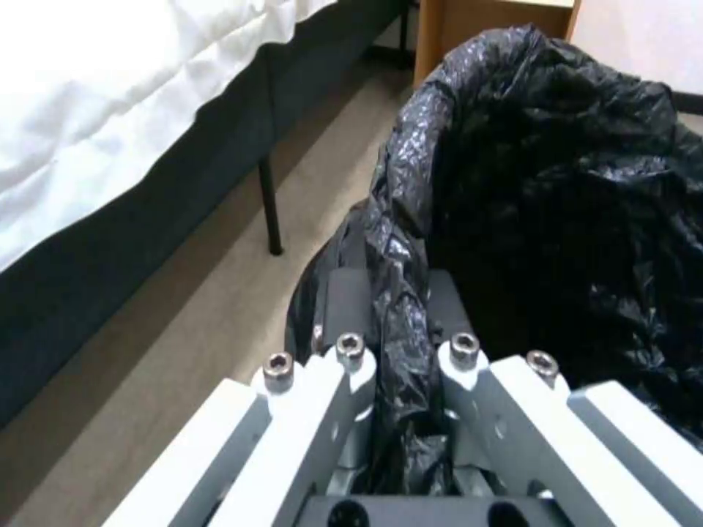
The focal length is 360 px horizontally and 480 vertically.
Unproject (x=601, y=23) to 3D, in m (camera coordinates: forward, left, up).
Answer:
(1.165, -0.826, 0.594)

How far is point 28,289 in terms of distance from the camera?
297 mm

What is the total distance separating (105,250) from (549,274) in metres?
0.39

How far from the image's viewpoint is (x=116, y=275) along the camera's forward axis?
378mm

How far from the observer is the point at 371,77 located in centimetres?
139.7

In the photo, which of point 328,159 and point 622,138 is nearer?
point 622,138

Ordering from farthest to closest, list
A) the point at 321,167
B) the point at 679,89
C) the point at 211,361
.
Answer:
the point at 679,89 → the point at 321,167 → the point at 211,361

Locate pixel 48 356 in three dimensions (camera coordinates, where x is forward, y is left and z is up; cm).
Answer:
(32.6, 27.9, -6.4)

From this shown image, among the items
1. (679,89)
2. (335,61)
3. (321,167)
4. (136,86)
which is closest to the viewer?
(136,86)

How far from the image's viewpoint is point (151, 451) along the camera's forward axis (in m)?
0.50

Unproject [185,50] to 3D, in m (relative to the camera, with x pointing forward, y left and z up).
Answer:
(0.332, 0.155, 0.150)

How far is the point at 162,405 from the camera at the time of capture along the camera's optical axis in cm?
54.3

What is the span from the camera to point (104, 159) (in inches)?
11.11

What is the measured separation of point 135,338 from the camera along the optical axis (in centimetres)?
62.0

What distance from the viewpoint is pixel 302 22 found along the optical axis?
627 millimetres

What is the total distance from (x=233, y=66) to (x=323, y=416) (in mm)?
417

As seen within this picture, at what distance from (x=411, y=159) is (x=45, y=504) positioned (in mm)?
595

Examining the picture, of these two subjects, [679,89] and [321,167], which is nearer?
[321,167]

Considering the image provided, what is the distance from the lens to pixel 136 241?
39.2 cm

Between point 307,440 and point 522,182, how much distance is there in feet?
0.53

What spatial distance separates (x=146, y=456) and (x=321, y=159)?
2.257 ft

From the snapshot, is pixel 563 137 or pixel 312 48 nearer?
pixel 563 137

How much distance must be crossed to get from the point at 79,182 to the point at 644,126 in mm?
363
